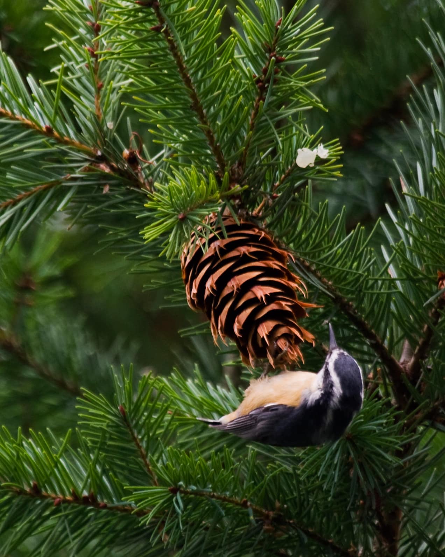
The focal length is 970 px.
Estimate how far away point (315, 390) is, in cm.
55.5
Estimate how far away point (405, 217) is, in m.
0.533
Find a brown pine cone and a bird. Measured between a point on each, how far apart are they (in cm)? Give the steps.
Brown pine cone: pixel (247, 292), depth ≈ 48.4 cm
Bird: pixel (299, 404), depth ≈ 56.6 cm
Difference in the image plane ≈ 7.4 cm
Depth difference = 56.6 - 48.4 = 8.2 cm
Distance = sqrt(difference in the image plane^2 + depth difference^2) = sqrt(7.4^2 + 8.2^2) = 11.0 cm
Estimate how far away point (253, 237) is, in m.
0.490
